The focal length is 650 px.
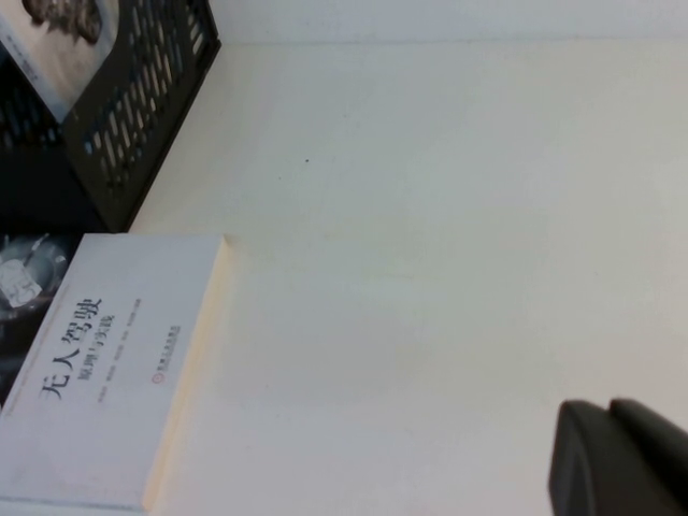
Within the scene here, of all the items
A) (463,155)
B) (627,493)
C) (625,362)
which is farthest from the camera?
(463,155)

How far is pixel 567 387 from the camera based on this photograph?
37.0cm

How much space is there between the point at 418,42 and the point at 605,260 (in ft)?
0.944

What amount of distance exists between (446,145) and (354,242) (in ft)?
0.390

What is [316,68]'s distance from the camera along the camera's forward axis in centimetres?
59.3

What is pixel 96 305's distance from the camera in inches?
17.15

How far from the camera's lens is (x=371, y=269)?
1.439ft

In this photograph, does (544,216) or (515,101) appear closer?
(544,216)

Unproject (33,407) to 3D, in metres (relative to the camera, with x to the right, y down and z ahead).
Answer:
(-0.184, 0.081, 0.393)

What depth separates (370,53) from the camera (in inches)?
23.55

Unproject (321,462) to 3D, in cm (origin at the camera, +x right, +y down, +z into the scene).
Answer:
(-1.1, 10.4, 35.7)

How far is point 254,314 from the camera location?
1.395 ft

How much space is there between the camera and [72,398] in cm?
39.3

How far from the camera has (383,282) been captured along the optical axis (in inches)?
16.97

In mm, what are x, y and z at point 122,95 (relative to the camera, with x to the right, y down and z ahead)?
(-158, -128, 474)

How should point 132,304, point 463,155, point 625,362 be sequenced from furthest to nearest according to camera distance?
point 463,155 > point 132,304 > point 625,362

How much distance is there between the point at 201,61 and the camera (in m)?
0.602

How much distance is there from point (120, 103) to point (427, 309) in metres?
0.264

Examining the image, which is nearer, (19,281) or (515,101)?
(19,281)

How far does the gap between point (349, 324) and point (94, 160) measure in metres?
0.207

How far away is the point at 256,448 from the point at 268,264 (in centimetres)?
13.4

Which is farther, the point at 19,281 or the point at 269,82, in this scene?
the point at 269,82

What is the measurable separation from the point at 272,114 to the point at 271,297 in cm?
19.7
